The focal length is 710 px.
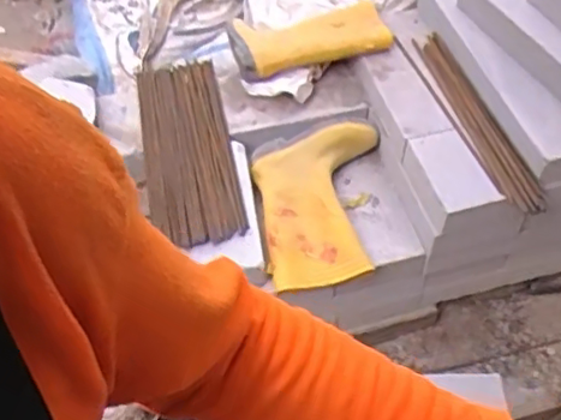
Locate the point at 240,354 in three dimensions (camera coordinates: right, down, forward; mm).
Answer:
(-25, 93, 462)

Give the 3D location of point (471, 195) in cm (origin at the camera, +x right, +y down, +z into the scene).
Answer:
(36.3, -2.9, 134.4)

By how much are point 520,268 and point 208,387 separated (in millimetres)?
1263

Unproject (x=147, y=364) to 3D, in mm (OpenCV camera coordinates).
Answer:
(-66, 76, 354)

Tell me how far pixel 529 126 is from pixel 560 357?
0.582 m

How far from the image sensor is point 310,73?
1.569 metres

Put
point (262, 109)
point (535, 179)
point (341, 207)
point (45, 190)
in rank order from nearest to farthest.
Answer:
point (45, 190) → point (535, 179) → point (341, 207) → point (262, 109)

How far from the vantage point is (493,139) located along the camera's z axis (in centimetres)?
141.1

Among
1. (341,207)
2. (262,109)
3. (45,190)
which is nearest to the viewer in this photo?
(45,190)

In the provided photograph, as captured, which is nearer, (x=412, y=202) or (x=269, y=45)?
(x=412, y=202)

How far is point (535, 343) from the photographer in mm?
1640

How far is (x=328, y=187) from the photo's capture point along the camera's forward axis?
147.7 centimetres

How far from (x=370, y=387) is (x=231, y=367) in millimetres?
93

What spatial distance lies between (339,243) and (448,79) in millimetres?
438

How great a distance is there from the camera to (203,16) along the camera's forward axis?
185.0 cm

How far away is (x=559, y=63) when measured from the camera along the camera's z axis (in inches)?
54.45

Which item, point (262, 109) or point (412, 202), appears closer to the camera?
point (412, 202)

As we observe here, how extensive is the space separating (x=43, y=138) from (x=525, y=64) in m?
1.389

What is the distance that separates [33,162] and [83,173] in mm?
29

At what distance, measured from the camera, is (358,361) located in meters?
0.475

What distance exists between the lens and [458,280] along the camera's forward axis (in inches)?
61.73

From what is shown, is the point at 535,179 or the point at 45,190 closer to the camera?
the point at 45,190

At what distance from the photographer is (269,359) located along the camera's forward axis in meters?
0.465
